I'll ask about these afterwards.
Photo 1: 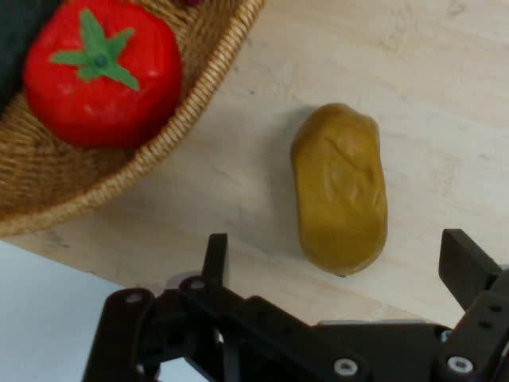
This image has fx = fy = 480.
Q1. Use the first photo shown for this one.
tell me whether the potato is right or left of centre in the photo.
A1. right

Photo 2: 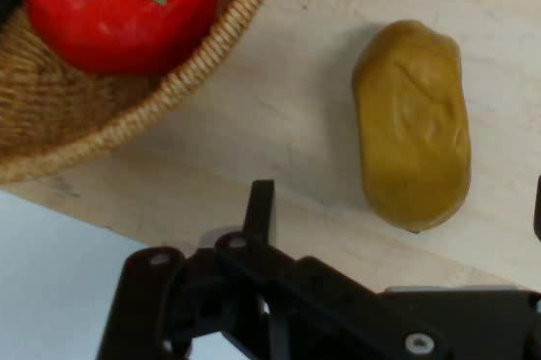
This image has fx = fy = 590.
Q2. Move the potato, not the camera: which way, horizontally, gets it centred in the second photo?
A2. left

